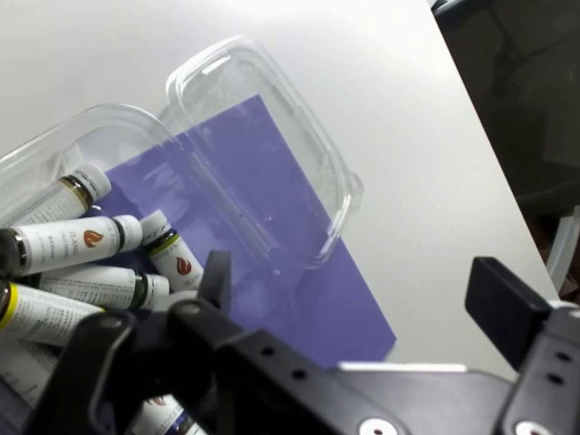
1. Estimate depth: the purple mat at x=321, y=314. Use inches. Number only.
14.5
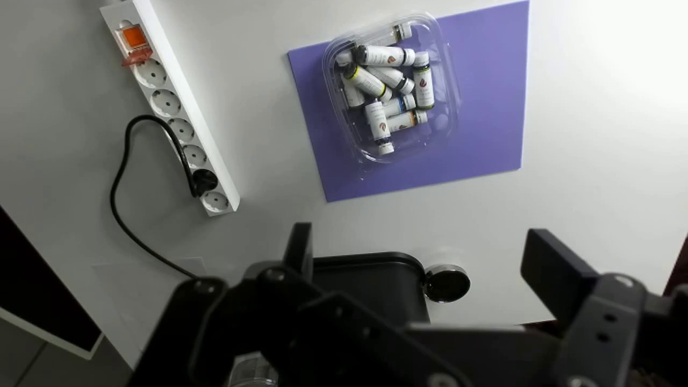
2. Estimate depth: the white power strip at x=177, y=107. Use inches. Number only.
21.6
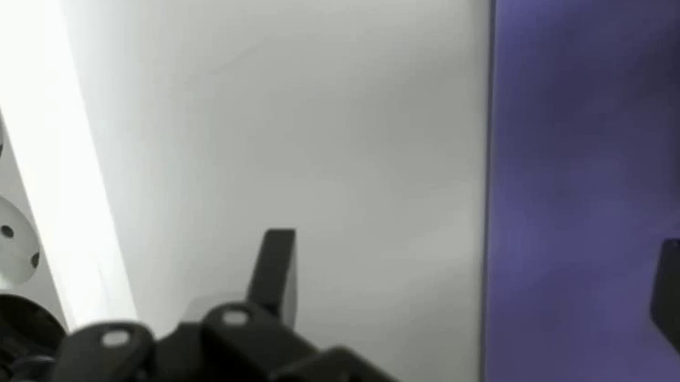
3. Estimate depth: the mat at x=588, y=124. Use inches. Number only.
8.6
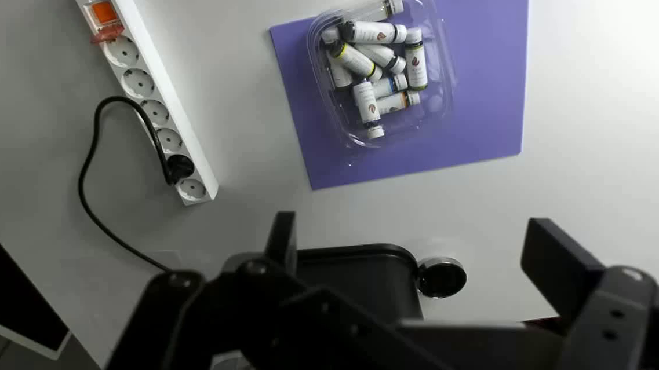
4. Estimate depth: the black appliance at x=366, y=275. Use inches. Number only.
27.7
